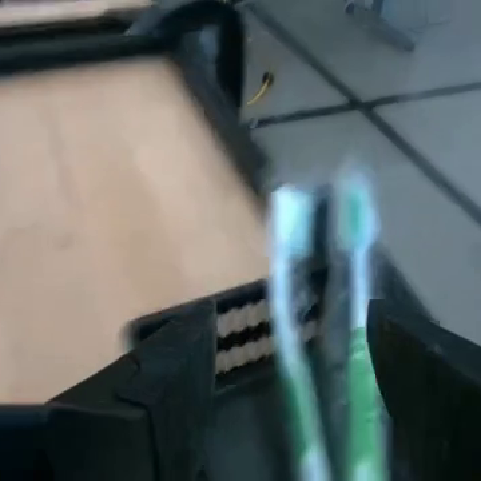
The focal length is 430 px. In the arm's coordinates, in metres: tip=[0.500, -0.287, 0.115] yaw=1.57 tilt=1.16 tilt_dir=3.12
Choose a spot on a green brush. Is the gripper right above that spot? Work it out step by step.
Green brush: pixel (354, 321)
Spot straight below the gripper: (264, 458)
Gap right in the image ≈ 0.033 m
Gap up in the image ≈ 0.035 m
Image right, in the arm's axes = (cos(yaw), sin(yaw)) = (cos(1.57), sin(1.57)) = (0.001, 1.000)
Image up, in the arm's axes = (-sin(yaw), cos(yaw)) = (-1.000, 0.001)
Move = gap right × image right + gap up × image up = 0.033 × (0.001, 1.000) + 0.035 × (-1.000, 0.001) = (-0.035, 0.033) m
Goal = tip + move = (0.500, -0.287) + (-0.035, 0.033) = (0.465, -0.254) m
Distance to move = √((-0.035)² + 0.033²) = 0.048 m
Lined up (within 0.02 m)? 0.048 ≥ 0.02, so no
